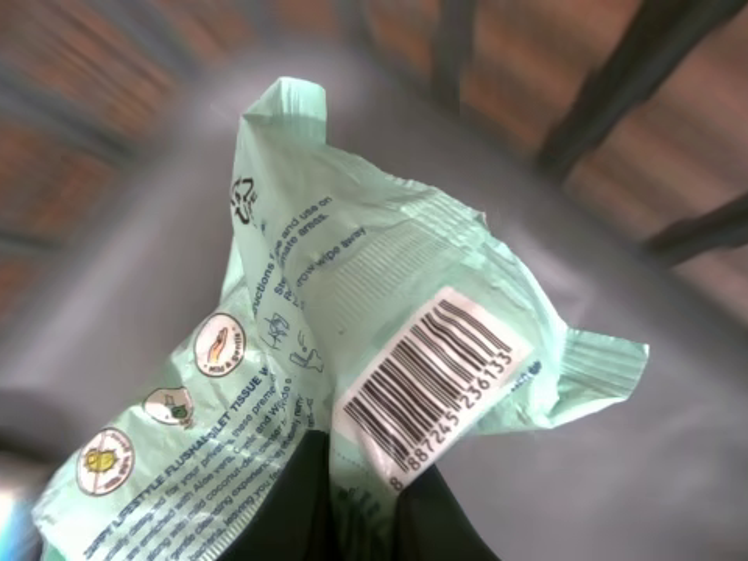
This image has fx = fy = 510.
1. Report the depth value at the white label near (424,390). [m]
Relative to the camera, the white label near (424,390) sits at a depth of 0.072 m.
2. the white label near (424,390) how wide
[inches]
The physical width of the white label near (424,390) comes out to 0.6 in.
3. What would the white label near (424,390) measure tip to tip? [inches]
The real-world length of the white label near (424,390) comes to approximately 1.1 in.
